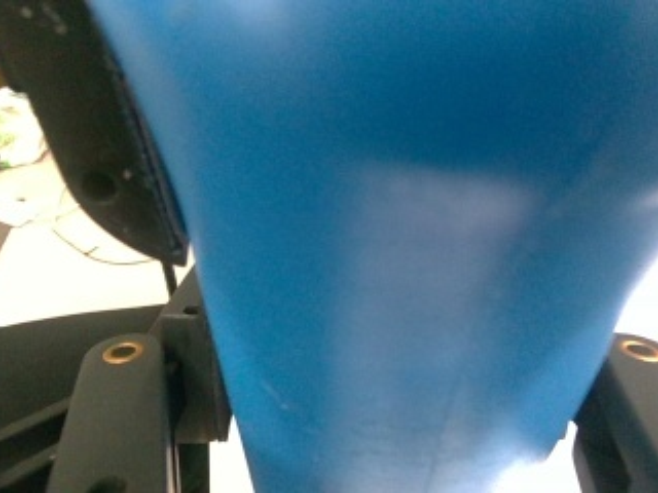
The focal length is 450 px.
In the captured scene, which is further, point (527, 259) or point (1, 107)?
point (1, 107)

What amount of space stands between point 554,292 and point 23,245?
1.553 m

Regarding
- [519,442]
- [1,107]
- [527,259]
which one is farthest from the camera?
[1,107]

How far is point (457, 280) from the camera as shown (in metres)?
0.049

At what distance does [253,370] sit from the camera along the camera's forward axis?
0.062 meters

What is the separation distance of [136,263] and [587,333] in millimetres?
1269

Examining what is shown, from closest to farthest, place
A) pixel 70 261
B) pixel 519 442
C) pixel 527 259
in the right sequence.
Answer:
pixel 527 259 < pixel 519 442 < pixel 70 261

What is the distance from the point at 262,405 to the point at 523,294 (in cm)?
4.0

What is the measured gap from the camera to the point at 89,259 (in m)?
1.226

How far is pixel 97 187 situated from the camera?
6.6 centimetres

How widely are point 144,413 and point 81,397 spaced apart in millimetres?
10

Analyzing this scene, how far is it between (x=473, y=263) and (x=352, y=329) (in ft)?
0.052

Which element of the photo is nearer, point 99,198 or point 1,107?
point 99,198

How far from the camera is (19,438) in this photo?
0.207 feet

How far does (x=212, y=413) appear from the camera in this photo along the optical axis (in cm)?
7.8

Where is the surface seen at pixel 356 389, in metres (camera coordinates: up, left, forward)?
(-0.019, -0.004, 0.059)

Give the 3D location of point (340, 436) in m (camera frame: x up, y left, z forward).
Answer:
(-0.028, -0.002, 0.066)

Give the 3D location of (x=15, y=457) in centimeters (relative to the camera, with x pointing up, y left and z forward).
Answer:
(-3.0, 4.5, 6.2)

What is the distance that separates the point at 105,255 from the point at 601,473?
133.9 cm

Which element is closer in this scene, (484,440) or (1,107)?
(484,440)

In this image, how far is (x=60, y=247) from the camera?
4.195 feet

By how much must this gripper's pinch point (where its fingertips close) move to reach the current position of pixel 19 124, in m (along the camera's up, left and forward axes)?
(0.508, 1.271, 1.661)

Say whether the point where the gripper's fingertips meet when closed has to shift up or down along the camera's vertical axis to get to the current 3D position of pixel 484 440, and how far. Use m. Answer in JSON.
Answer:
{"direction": "down", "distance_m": 0.023}

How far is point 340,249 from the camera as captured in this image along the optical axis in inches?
1.87

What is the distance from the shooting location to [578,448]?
0.075 m

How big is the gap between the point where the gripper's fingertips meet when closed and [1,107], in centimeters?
217.6

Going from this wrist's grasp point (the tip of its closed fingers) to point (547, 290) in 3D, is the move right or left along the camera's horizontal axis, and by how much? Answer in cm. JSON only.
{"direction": "right", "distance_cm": 2.0}
